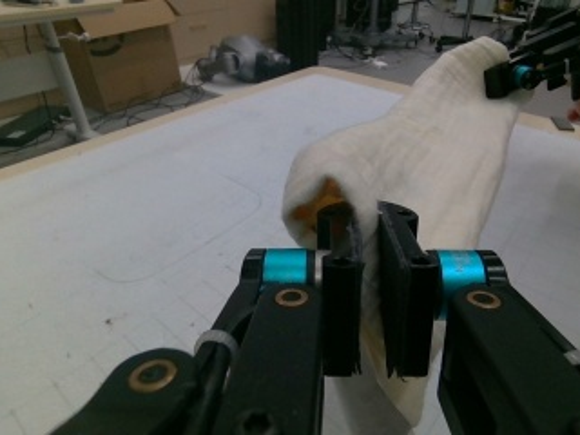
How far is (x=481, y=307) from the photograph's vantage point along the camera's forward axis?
0.066m

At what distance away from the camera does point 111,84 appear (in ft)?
7.439

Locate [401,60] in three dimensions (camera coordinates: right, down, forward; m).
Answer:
(0.924, -1.296, 3.173)

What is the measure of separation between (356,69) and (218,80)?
105.9cm

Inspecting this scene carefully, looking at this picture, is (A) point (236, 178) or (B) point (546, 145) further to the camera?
(B) point (546, 145)

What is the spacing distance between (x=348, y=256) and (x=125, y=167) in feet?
1.257

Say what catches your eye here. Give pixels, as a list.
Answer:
- cloth (421,164)

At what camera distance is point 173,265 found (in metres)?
0.294

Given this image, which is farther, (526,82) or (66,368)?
(526,82)

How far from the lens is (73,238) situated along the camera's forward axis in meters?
0.325

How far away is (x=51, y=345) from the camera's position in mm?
243

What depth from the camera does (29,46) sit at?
1888 millimetres

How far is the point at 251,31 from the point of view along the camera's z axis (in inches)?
126.80

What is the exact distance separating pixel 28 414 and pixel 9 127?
230.6cm

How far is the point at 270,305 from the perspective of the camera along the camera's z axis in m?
0.070

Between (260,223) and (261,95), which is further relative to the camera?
(261,95)

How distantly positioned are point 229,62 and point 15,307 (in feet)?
8.170

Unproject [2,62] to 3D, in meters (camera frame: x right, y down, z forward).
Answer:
(-1.121, -0.609, 1.641)
